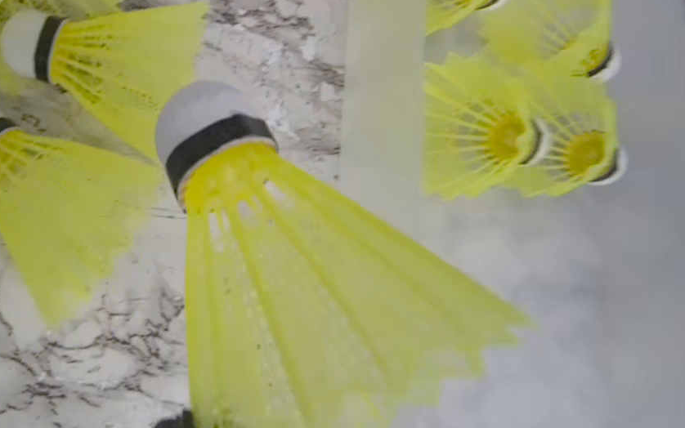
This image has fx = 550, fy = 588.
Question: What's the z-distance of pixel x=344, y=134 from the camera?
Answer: 27.4 cm

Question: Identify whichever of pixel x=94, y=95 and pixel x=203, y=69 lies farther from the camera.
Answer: pixel x=203, y=69

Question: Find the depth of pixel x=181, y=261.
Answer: 22.8 cm

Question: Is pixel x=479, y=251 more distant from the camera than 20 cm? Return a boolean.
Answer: true

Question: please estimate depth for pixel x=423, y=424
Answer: 28.1 cm

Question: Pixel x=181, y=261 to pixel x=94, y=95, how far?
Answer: 7.8 cm

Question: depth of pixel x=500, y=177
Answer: 29.4 cm

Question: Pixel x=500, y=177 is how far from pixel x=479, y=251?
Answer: 4.0 cm

